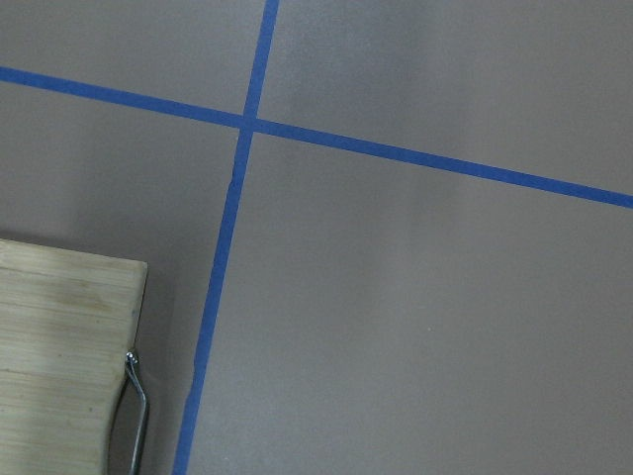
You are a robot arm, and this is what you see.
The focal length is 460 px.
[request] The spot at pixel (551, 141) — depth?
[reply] 14.3 inches.
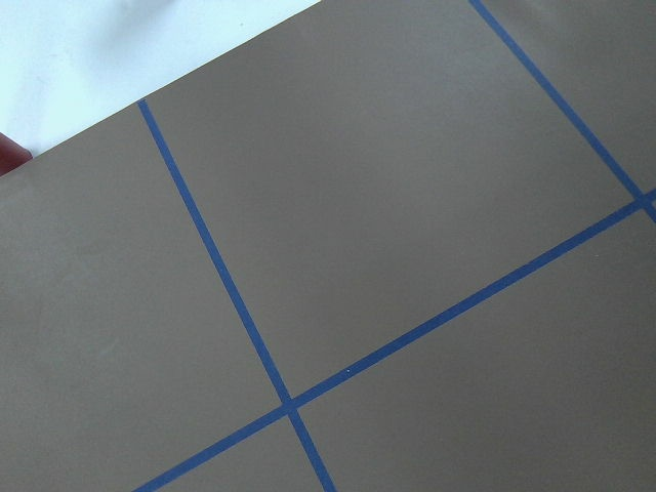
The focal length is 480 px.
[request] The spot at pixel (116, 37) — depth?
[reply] 28.4 inches.
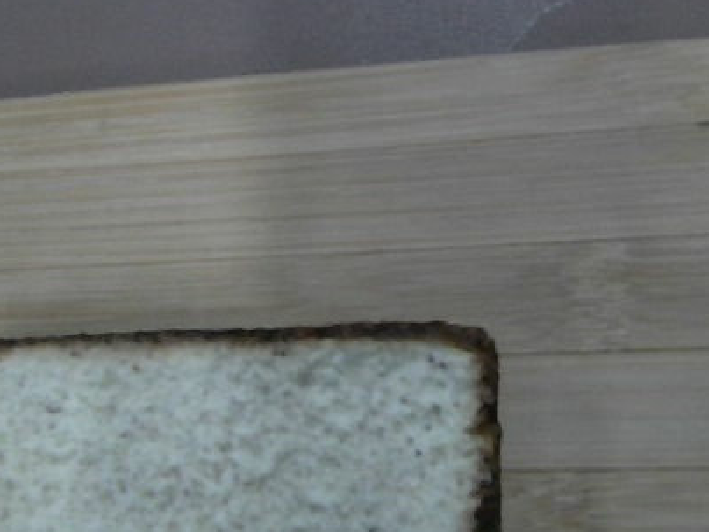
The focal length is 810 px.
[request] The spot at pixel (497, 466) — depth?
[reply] 5.8 inches.
